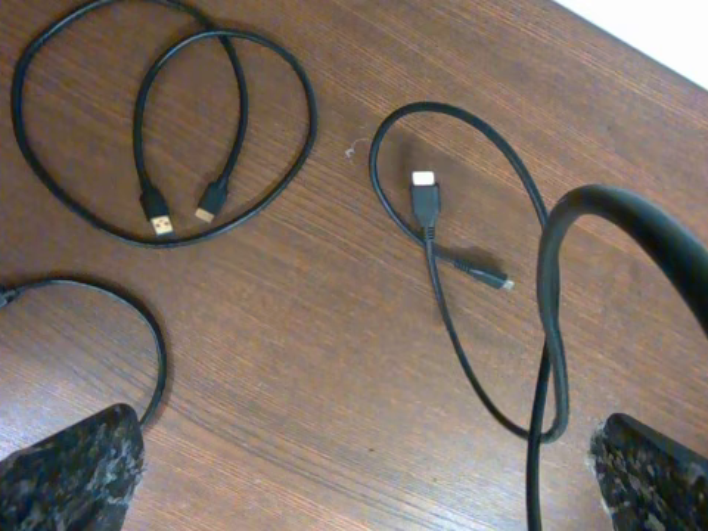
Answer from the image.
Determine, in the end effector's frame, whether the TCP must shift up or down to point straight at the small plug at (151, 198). Move down.
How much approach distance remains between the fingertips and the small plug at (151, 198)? Close to 264 millimeters.
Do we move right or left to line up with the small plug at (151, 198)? Pretty sure it's left.
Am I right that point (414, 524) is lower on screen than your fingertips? Yes.
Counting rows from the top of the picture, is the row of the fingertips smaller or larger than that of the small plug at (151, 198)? The row number is larger for the fingertips.
